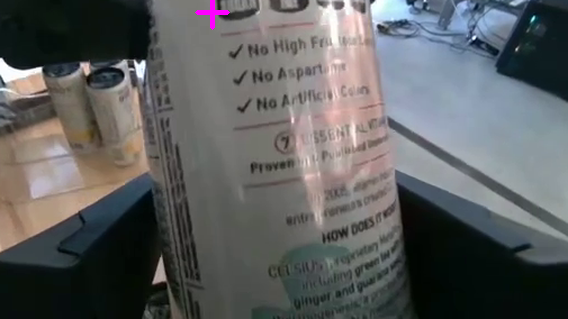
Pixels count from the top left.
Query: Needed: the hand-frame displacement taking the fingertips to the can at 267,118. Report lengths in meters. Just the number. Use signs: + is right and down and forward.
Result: -0.005, -0.033, -0.035
